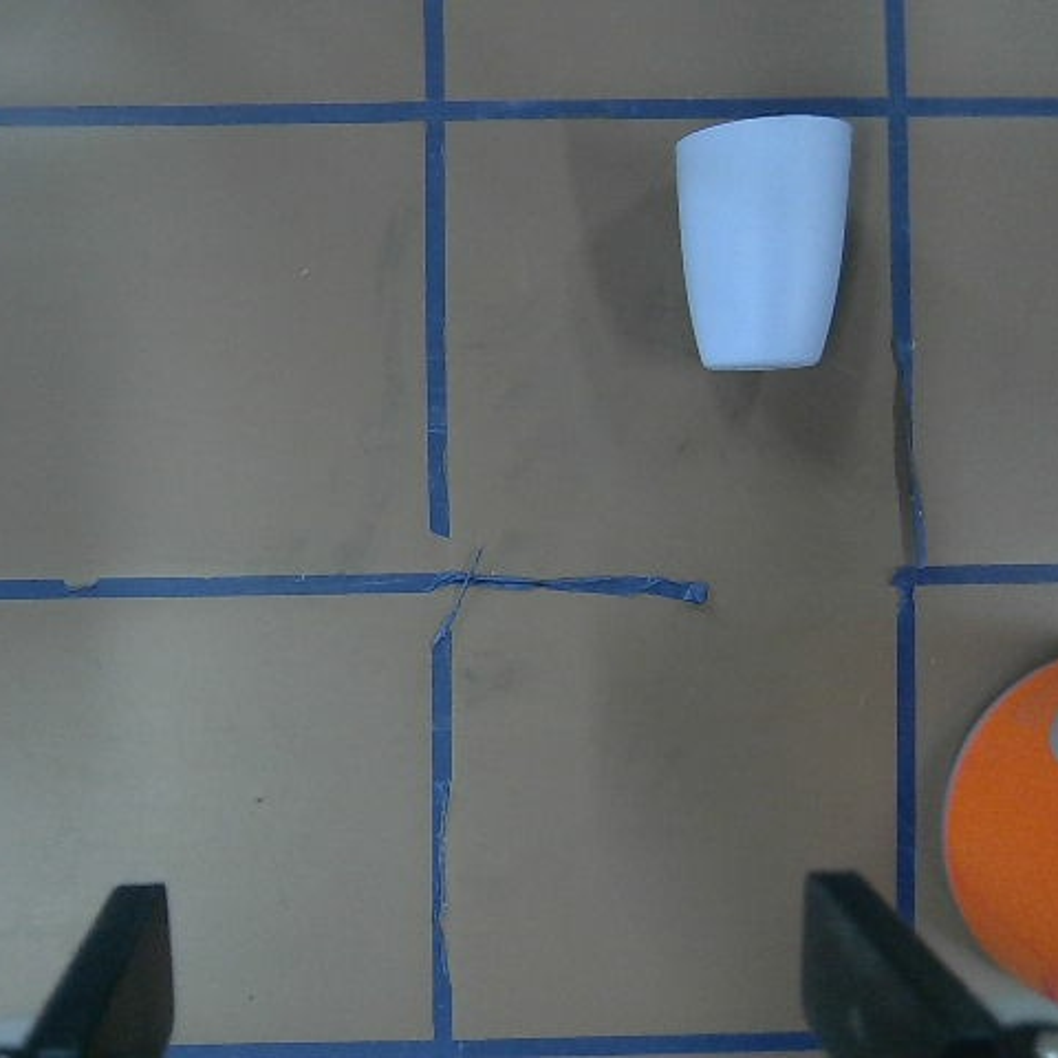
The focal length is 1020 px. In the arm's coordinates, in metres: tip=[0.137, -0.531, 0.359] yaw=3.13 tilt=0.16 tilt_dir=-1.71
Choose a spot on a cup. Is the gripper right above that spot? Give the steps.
Cup: pixel (763, 181)
Spot straight below the gripper: (421, 685)
Offset right in the image ≈ 0.152 m
Offset up in the image ≈ 0.225 m
Image right, in the arm's axes = (cos(yaw), sin(yaw)) = (cos(3.13), sin(3.13)) = (-1.000, 0.012)
Image up, in the arm's axes = (-sin(yaw), cos(yaw)) = (-0.012, -1.000)
Move = offset right × image right + offset up × image up = 0.152 × (-1.000, 0.012) + 0.225 × (-0.012, -1.000) = (-0.155, -0.223) m
Goal = tip + move = (0.137, -0.531) + (-0.155, -0.223) = (-0.018, -0.754) m
Length of the move = √((-0.155)² + (-0.223)²) = 0.272 m
Lined up (within 0.02 m)? 0.272 ≥ 0.02, so no
